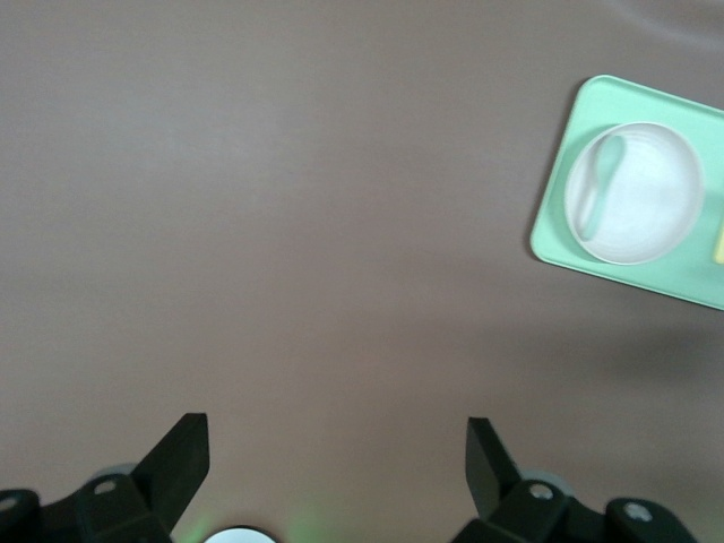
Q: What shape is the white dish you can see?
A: Round
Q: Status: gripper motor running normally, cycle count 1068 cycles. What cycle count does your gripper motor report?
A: My gripper motor reports a count of 1068 cycles.
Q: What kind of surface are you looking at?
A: A smooth, plain greyish-brown surface
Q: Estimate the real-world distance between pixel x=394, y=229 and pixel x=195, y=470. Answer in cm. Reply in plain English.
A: Best guess: 49.9 cm.
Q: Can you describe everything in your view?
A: I'm looking at a mostly empty, greyish-brown surface. At the upper right is a mint green tray holding a white bowl with a pale green spoon in it, and a bit of something yellow shows at the image's edge. My two black gripper fingers are at the bottom, with part of a white, rounded object between them.
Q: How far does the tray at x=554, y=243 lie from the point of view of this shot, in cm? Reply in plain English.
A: Around 62.7 cm.
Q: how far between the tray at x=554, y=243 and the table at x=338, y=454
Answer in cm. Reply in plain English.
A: The distance is about 44.2 cm.
